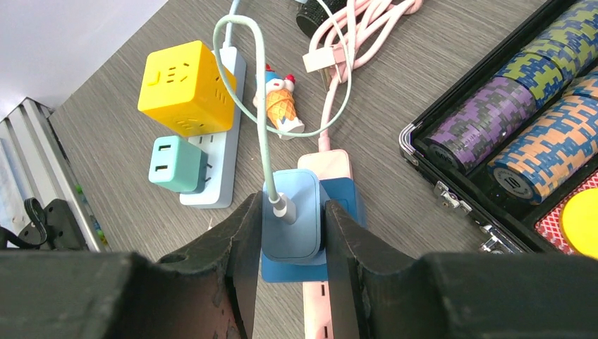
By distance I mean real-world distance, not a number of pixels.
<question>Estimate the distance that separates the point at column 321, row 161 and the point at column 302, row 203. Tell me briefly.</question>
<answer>Around 12.0 cm, point to point.</answer>
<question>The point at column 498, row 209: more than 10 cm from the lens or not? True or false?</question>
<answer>True</answer>
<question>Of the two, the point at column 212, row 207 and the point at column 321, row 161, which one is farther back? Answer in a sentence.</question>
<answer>The point at column 212, row 207 lies farther out.</answer>
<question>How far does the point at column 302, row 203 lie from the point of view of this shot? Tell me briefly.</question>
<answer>13.8 cm from the camera.</answer>
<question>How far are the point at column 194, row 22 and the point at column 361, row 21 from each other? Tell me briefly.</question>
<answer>Approximately 23.4 cm.</answer>
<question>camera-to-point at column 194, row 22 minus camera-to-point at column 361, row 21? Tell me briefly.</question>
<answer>Approximately 11.0 cm.</answer>
